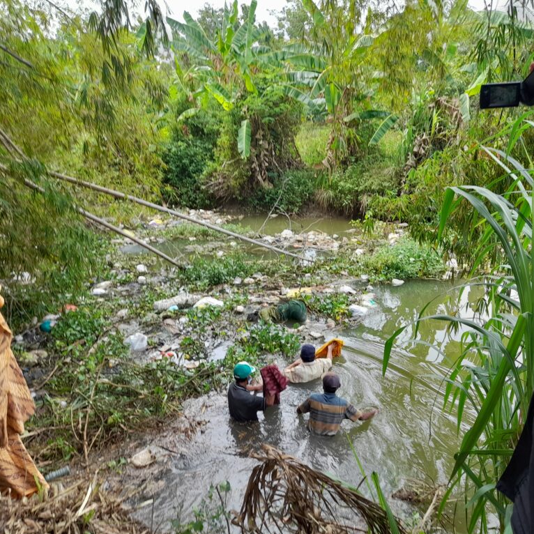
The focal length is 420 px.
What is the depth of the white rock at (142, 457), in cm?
267.4
